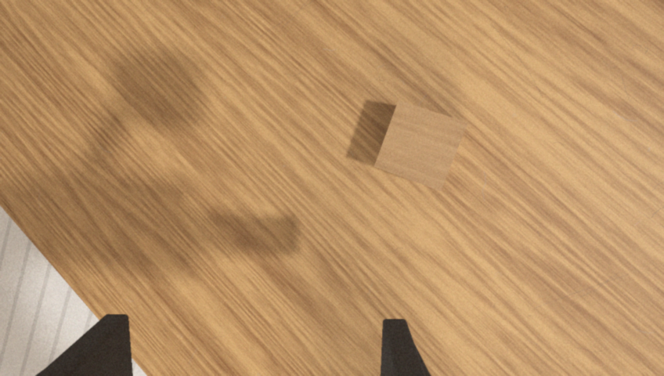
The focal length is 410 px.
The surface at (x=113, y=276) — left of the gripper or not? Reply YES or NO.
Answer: YES
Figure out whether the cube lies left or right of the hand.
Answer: right
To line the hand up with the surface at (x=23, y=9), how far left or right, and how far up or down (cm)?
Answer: 18.1 left, then 13.3 up
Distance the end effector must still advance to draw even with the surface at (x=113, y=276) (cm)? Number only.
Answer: 14.6
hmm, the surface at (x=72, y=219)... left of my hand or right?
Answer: left
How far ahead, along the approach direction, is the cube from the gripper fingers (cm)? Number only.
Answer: 7.1
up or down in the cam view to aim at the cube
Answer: up
